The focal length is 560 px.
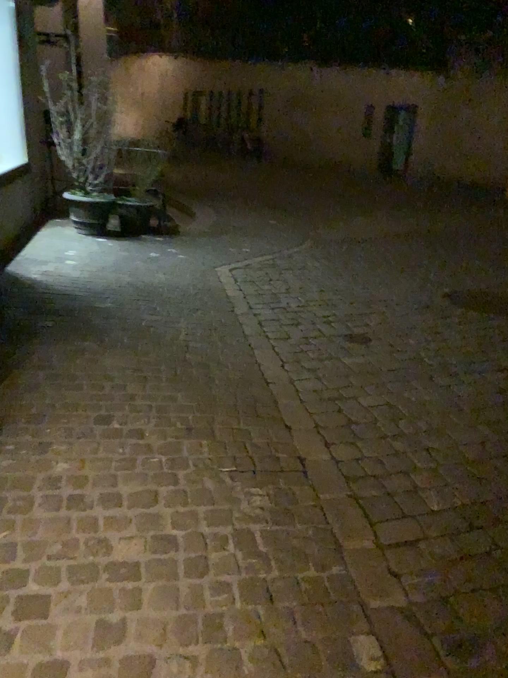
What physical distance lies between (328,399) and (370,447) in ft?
1.53

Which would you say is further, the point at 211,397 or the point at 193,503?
the point at 211,397

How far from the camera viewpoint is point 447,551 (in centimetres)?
190

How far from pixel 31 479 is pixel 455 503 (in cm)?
158

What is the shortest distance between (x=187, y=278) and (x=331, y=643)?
3.66 metres

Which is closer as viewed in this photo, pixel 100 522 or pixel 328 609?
pixel 328 609

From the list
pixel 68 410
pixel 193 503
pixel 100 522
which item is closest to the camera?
pixel 100 522

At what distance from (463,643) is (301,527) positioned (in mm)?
597

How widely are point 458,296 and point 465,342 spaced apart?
1186mm

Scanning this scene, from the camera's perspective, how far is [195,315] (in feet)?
13.0

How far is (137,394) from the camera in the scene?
8.92 ft

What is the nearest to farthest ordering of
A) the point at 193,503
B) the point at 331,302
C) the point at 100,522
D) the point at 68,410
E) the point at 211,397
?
the point at 100,522
the point at 193,503
the point at 68,410
the point at 211,397
the point at 331,302

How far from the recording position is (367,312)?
171 inches

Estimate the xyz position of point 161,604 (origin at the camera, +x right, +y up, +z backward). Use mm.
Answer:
(-259, -769, -1580)

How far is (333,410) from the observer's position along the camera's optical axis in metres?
2.79

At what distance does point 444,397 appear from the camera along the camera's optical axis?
2.96 meters

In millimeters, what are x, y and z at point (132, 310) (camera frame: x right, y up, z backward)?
(-838, 150, -3879)

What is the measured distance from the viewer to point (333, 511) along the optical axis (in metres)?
2.04

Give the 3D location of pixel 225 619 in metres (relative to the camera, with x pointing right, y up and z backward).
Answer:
(-0.08, -0.80, -1.55)

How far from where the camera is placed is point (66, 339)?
3.27m

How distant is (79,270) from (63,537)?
315cm

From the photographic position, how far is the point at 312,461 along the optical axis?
234 cm
